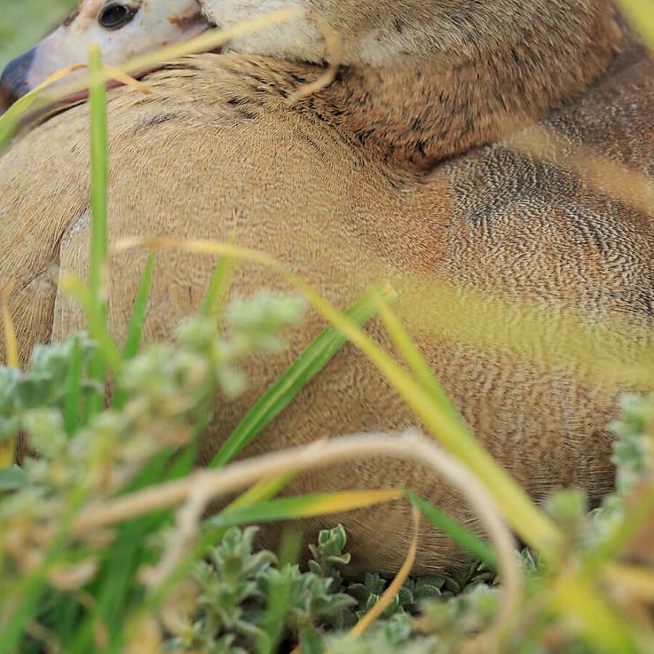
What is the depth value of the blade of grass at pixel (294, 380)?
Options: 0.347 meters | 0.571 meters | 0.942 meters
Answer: 0.347 meters
